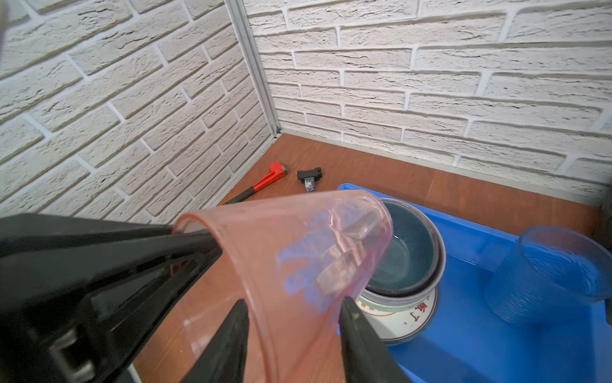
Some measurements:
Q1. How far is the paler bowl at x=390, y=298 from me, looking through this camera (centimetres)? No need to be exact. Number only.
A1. 28

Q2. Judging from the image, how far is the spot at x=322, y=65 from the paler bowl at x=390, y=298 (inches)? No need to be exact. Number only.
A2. 21

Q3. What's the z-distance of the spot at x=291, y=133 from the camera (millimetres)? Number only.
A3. 828

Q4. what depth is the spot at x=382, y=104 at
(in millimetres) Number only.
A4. 555

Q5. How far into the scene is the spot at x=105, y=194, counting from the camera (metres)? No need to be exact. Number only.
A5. 0.51

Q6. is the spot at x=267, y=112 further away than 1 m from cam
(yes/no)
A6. no

